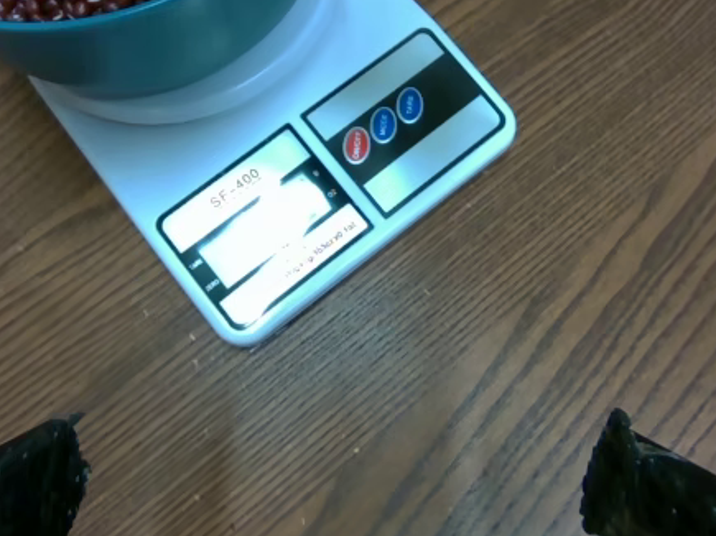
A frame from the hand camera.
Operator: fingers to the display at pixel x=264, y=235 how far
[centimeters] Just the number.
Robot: 12.7
